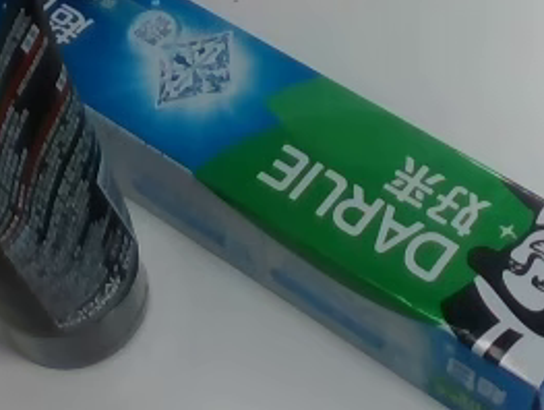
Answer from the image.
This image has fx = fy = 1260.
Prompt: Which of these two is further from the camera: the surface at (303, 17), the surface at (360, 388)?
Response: The more distant is the surface at (303, 17).

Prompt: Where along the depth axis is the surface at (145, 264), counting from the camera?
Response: I'd say 16.8 inches.

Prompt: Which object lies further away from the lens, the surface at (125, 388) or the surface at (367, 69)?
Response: The surface at (367, 69) is more distant.

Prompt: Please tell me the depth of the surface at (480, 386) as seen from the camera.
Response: Its depth is about 14.5 inches.

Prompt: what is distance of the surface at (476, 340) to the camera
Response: Approximately 14.1 inches.

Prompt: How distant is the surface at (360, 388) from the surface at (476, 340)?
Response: Looks like 2.1 inches.

